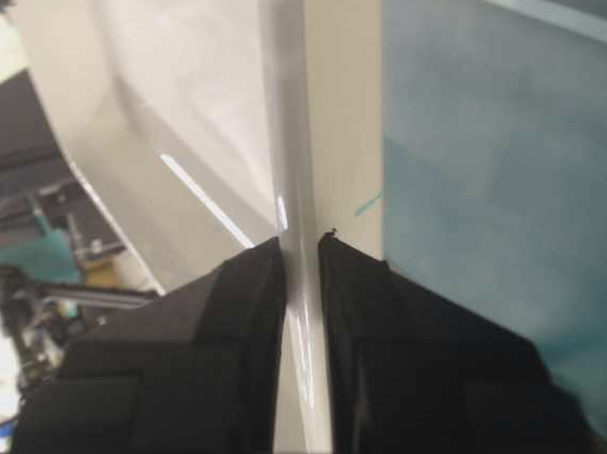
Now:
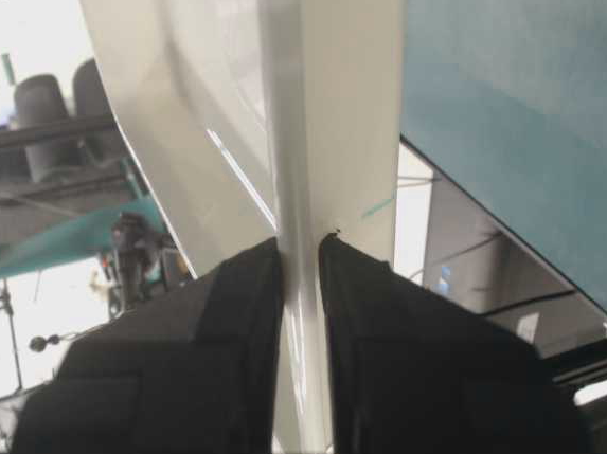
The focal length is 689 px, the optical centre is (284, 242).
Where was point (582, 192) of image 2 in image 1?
[443, 215]
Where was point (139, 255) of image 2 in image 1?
[20, 306]
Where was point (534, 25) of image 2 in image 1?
[383, 52]
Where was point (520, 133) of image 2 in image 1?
[383, 159]
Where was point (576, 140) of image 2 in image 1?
[433, 164]
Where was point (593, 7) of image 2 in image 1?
[432, 33]
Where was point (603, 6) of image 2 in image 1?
[440, 32]
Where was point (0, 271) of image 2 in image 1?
out of view
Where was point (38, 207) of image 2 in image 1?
out of view
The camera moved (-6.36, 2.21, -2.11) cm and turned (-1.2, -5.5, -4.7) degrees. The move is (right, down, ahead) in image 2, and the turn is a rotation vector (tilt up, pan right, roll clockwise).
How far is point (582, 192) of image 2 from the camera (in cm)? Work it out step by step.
Same point in image 1: (443, 215)
Lens distortion: small
Without the rotation = (443, 215) rotated by (1.2, 5.5, 4.7) degrees = (517, 216)
Disparity in x = 517 − 582 = -65 px
Pixels from centre = 517 − 284 = 233 px
Depth = (focal length × move right − pixels from centre × move ahead) / disparity = (689 × (-6.36) − 233 × (-2.11)) / (-65) = (-4382.04 − (-491.63)) / (-65) = -3890.41 / (-65) = 59.9 cm
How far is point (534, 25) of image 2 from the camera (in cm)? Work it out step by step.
Same point in image 1: (383, 52)
Lens distortion: small
Without the rotation = (383, 52) rotated by (1.2, 5.5, 4.7) degrees = (469, 44)
Disparity in x = 469 − 534 = -65 px
Pixels from centre = 469 − 284 = 185 px
Depth = (focal length × move right − pixels from centre × move ahead) / disparity = (689 × (-6.36) − 185 × (-2.11)) / (-65) = (-4382.04 − (-390.35)) / (-65) = -3991.69 / (-65) = 61.4 cm
